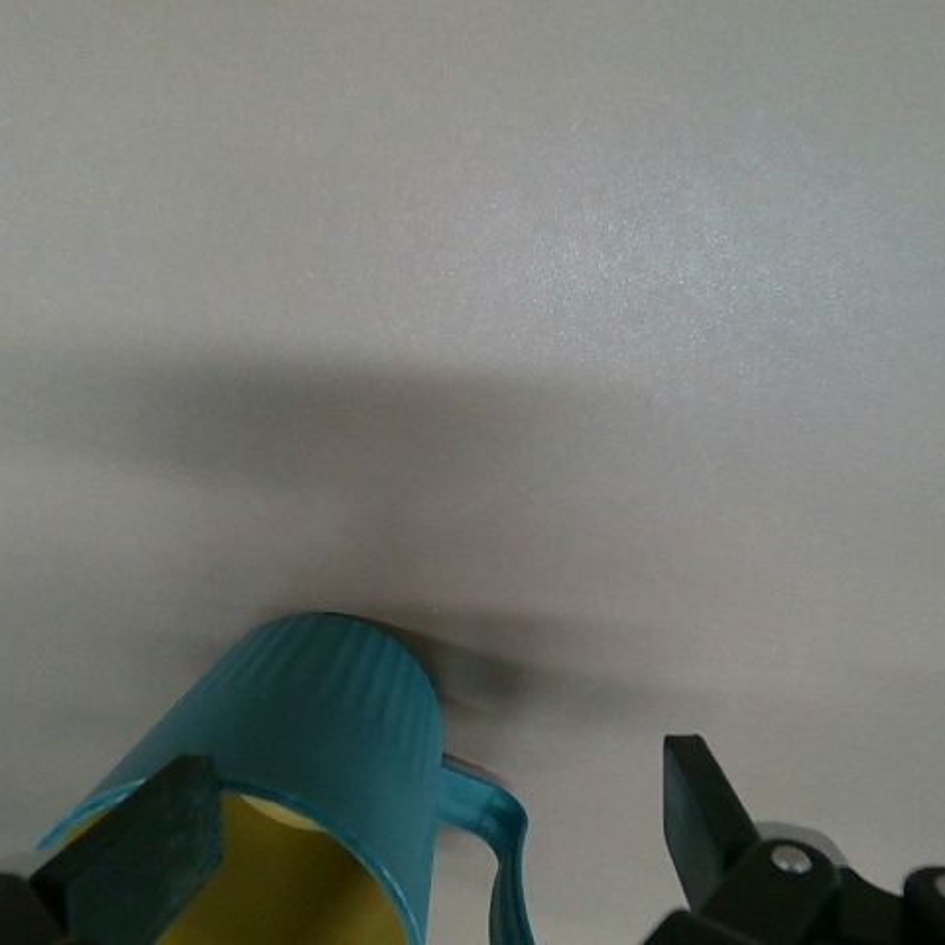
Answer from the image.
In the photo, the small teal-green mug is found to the left of the gripper.
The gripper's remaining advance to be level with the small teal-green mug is 0.015 meters.
